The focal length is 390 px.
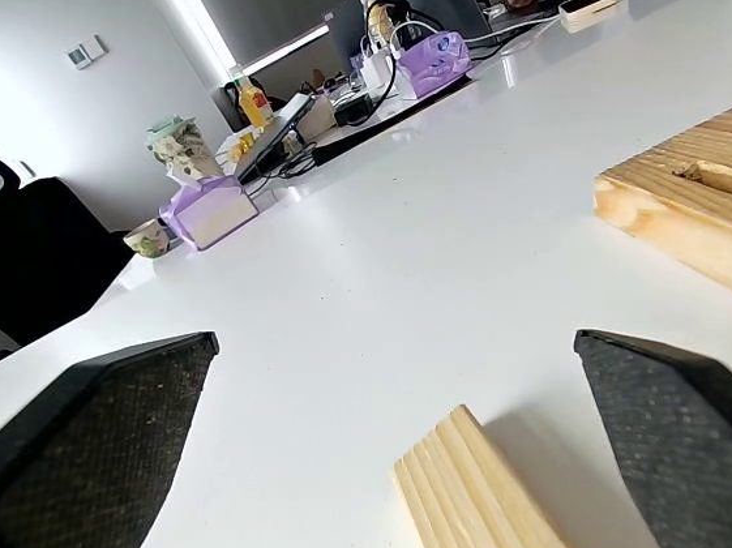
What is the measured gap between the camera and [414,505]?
11.8 centimetres

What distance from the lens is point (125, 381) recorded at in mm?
67

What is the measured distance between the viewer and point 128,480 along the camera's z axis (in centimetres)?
6.4

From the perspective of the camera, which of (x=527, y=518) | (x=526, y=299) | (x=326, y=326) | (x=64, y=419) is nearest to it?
(x=64, y=419)

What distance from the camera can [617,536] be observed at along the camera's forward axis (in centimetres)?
10.0

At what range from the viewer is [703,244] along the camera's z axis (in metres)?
0.157

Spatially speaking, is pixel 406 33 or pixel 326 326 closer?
pixel 326 326

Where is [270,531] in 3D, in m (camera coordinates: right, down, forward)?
(-0.038, 0.102, 0.149)

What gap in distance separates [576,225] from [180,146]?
2.007ft

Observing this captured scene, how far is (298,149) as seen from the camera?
82.2 cm

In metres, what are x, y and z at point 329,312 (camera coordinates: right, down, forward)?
(-0.025, 0.027, 0.273)

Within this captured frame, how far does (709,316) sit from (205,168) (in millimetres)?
688

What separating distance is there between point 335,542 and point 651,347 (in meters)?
0.123

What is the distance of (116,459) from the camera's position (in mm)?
62

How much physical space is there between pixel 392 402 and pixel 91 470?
13.6 centimetres

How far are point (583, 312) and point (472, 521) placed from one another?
0.364 feet

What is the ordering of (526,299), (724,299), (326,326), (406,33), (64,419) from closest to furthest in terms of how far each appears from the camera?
(64,419)
(724,299)
(526,299)
(326,326)
(406,33)

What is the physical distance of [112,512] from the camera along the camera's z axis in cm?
6.0

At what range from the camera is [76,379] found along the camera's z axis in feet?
0.208

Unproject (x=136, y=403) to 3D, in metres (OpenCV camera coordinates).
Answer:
(-0.040, 0.023, 0.069)

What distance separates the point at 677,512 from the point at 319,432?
0.151 metres

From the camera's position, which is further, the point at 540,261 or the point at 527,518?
the point at 540,261

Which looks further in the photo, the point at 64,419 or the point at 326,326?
the point at 326,326
